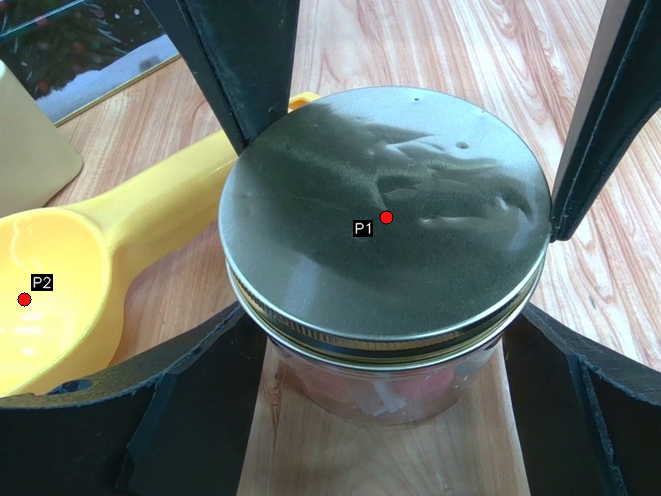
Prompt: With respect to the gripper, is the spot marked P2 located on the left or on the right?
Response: Left, I think.

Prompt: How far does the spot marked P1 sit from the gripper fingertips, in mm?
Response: Distance is 55 mm.

